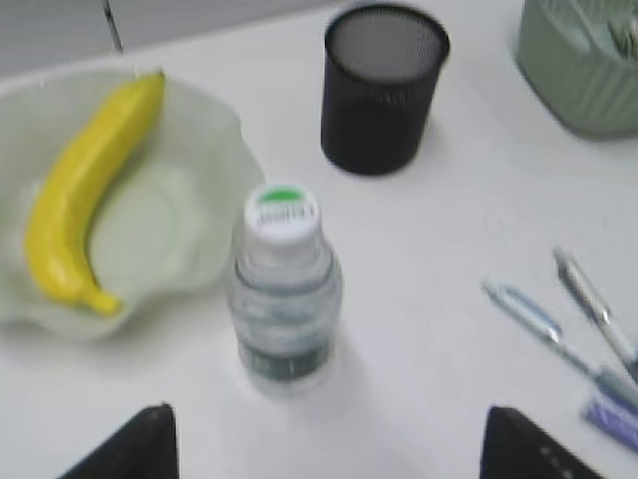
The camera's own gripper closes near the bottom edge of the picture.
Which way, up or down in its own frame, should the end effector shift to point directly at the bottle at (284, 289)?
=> To aim directly at the bottle at (284, 289), the end effector must shift, in its own frame, down.
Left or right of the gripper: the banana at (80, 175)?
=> Left!
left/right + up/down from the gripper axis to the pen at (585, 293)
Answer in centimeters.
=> Aligning the claw with the pen at (585, 293) in the gripper's own frame takes 17.5 centimeters to the right and 8.1 centimeters down.
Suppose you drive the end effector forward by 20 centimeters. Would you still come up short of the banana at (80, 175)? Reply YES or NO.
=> YES.
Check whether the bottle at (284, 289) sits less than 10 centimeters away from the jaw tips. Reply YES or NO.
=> NO.
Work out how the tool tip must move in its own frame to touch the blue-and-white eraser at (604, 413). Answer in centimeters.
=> Shift 16.9 centimeters to the right, 13.2 centimeters down and 22.6 centimeters forward.
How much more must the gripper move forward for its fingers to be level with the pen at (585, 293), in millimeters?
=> Estimated 289 millimeters.
